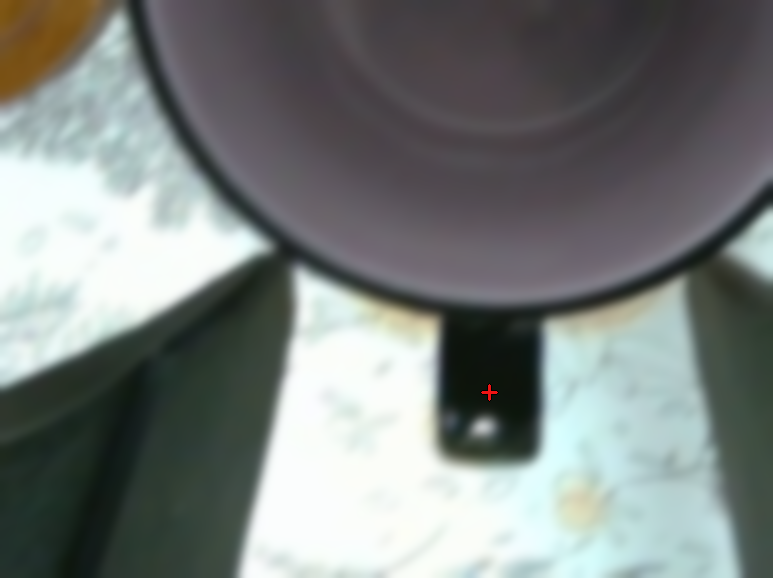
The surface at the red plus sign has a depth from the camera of 12.7 centimetres.
